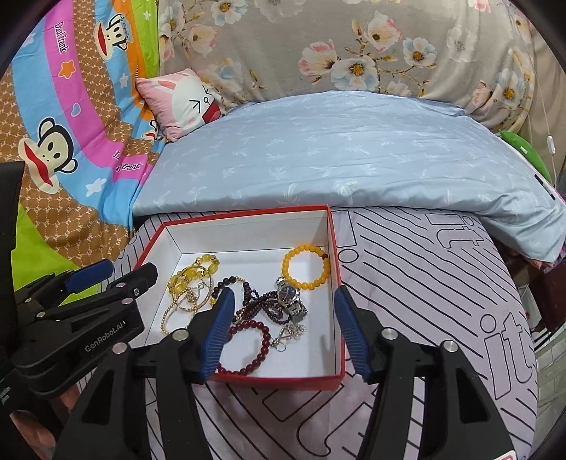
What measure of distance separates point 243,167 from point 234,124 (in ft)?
1.369

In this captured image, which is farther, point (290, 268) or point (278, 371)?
point (290, 268)

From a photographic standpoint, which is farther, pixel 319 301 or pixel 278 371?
pixel 319 301

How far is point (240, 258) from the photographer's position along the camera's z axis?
0.292 meters

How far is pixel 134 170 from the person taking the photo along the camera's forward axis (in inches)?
18.80

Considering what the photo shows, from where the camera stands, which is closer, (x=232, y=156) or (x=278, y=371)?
(x=278, y=371)

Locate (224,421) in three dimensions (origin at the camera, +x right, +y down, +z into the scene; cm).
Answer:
(-5.6, 17.0, 14.4)

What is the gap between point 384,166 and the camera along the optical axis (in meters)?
0.355

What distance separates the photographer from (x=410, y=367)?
0.177 feet

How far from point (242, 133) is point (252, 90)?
49.1 cm

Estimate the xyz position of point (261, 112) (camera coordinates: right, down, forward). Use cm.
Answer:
(-9.5, -51.6, 79.5)

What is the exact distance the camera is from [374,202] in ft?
1.028

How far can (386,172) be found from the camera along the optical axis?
33.7 centimetres

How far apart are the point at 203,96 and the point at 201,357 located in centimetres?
105.6

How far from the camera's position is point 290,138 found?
1.691ft

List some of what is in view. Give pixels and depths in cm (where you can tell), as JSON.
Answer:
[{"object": "yellow bead bracelet", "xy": [305, 267]}, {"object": "gold chain", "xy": [173, 311]}, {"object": "dark red bead bracelet", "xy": [252, 348]}, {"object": "silver watch", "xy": [290, 299], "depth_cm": 21.4}, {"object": "striped cover", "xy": [424, 282], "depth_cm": 21.4}]

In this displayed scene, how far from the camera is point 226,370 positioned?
18.1cm

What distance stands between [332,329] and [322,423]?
3.76 inches
